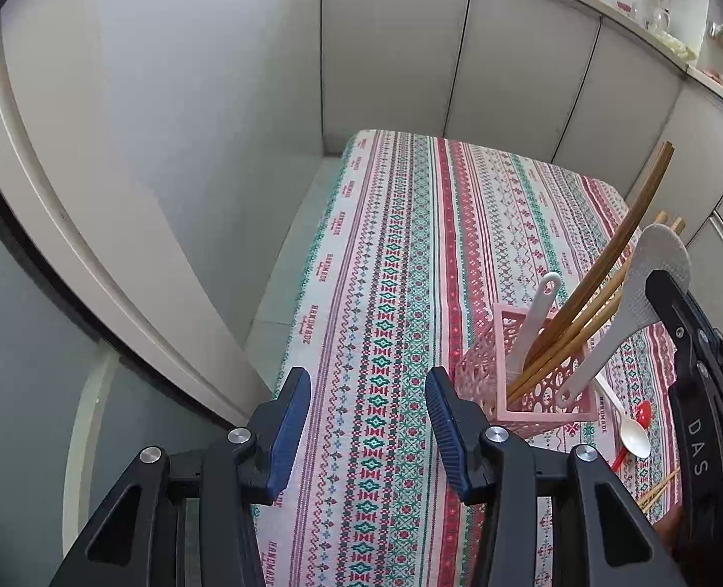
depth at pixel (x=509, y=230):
39.2 centimeters
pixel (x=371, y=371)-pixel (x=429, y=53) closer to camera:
pixel (x=371, y=371)
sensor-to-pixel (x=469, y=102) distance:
78.6 centimeters
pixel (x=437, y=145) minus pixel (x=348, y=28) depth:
-13.9 centimeters
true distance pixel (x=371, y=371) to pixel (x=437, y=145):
43.3 centimeters
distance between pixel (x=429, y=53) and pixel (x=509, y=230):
66.6 centimeters
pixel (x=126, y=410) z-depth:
14.8 centimeters
